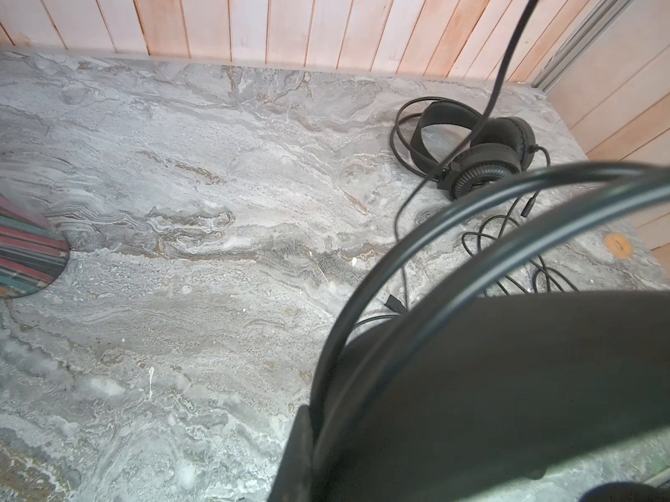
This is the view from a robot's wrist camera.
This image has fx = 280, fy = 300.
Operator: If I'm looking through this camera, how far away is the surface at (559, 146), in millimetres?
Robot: 658 mm
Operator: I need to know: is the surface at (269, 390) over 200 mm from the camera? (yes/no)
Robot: yes
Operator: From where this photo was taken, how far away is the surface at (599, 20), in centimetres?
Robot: 65.8 cm
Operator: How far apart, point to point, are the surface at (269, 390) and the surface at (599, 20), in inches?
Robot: 37.4 in
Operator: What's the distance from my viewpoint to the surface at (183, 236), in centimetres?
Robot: 34.5 cm
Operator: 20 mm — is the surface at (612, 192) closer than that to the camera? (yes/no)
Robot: no
